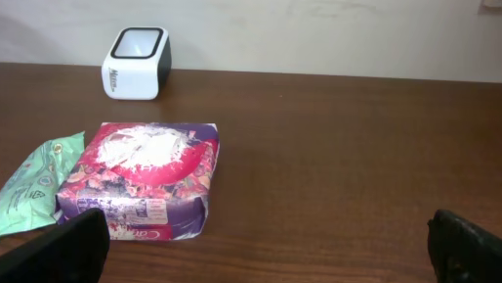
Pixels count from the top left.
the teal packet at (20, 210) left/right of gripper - left
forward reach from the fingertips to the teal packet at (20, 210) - 0.14m
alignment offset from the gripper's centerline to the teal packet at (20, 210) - 0.21m left / 0.12m down
